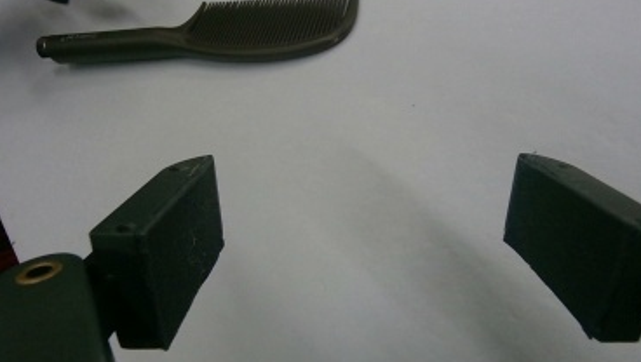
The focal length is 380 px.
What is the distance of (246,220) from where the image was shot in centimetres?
16.9

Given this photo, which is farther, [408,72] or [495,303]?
[408,72]

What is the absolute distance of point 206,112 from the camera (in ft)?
0.688

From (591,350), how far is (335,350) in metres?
0.079

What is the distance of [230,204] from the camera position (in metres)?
0.176

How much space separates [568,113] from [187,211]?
0.470 feet

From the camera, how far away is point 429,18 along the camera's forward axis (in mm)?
190

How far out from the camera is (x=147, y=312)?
7.2cm

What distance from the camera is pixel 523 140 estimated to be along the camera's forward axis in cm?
14.4

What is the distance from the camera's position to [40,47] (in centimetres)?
25.9

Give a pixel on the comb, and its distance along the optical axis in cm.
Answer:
[222, 28], 22.8 cm

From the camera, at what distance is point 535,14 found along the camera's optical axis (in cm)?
17.0

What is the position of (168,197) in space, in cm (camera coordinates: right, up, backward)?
(-3.2, -0.4, -8.1)

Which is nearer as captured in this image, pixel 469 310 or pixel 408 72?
pixel 469 310

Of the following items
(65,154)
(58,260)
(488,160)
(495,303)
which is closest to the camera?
(58,260)

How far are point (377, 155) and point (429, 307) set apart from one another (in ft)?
0.217

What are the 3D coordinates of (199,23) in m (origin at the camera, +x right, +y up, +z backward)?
(-0.074, 0.097, -0.236)

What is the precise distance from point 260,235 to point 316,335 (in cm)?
4.9
